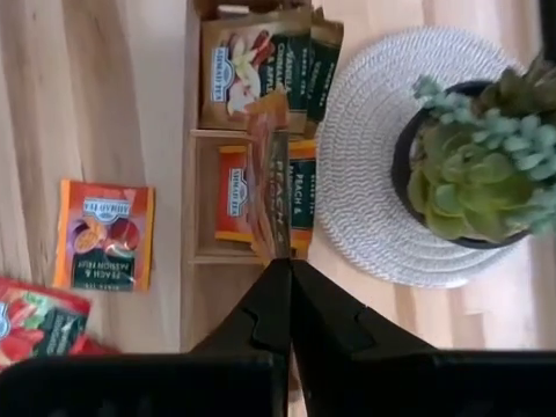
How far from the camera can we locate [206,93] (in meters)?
0.23

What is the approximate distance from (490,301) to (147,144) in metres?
0.29

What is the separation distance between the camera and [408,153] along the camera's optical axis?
230mm

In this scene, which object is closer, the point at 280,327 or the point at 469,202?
the point at 280,327

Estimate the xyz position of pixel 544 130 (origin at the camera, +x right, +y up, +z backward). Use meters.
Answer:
(0.125, 0.037, -0.182)

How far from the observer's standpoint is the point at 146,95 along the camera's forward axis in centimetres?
26.4

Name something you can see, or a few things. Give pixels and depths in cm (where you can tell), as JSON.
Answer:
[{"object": "potted succulent", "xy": [489, 162], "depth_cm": 20.5}, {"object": "carried sachet", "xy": [272, 190]}]

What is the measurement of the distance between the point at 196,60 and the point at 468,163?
0.545 feet

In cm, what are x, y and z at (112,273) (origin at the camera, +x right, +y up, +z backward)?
(-11.7, -4.6, -26.0)

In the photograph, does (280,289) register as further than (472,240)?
No

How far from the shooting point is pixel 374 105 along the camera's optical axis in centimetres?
28.1

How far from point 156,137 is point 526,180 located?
0.23m

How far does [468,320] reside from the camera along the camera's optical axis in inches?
12.00

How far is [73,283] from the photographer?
25.6 centimetres

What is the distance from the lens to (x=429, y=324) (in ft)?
0.98

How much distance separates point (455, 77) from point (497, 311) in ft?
0.61

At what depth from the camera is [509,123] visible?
0.19 m

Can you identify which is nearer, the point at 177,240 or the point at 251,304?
the point at 251,304
